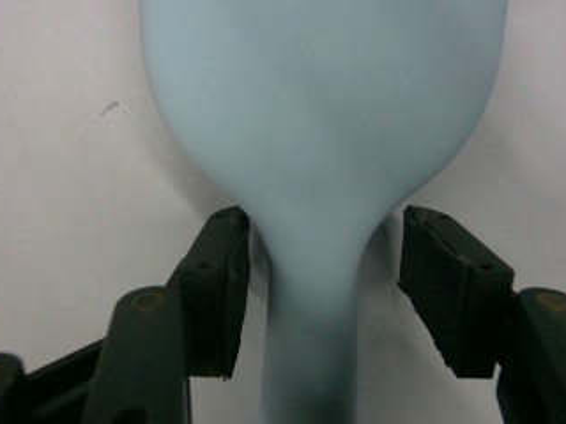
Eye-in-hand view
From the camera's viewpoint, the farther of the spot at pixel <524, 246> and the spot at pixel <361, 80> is the spot at pixel <524, 246>.
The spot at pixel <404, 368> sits 0.116m from the camera.
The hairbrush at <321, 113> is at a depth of 0.064m.
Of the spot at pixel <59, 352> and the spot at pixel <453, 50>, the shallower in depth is the spot at pixel <453, 50>.
